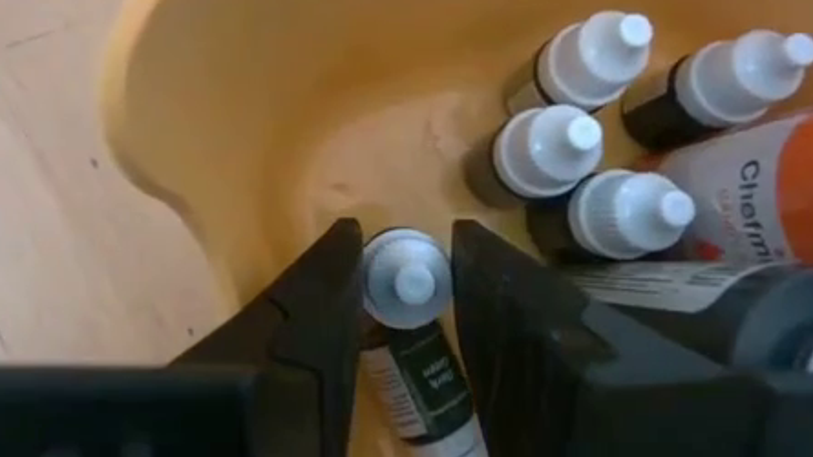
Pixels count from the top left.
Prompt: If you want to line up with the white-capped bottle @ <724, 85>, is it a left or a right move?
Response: Right.

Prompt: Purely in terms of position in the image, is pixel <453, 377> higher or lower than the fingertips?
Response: In the image, pixel <453, 377> appears lower than the fingertips.

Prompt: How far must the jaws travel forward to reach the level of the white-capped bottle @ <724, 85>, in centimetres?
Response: 2.0 centimetres from the fingertips.

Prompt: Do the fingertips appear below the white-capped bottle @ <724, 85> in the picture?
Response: Yes.

